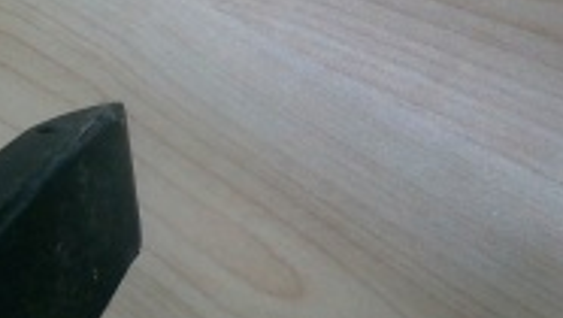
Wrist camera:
Question: distance from the spot at pixel x=95, y=40 to the spot at pixel x=437, y=277?
A. 10 centimeters B. 4 centimeters C. 6 centimeters D. 16 centimeters
Answer: A.

Question: Give the depth of the spot at pixel x=379, y=216 relative to the camera.
A. 62 centimeters B. 7 centimeters C. 30 centimeters D. 15 centimeters
Answer: D.

Question: What's the camera's distance to the spot at pixel x=95, y=40?
A. 25 centimeters B. 8 centimeters C. 11 centimeters D. 17 centimeters
Answer: D.

Question: Tell me the distance from the viewpoint to the spot at pixel x=167, y=240.
A. 15 centimeters B. 5 centimeters C. 8 centimeters D. 3 centimeters
Answer: A.

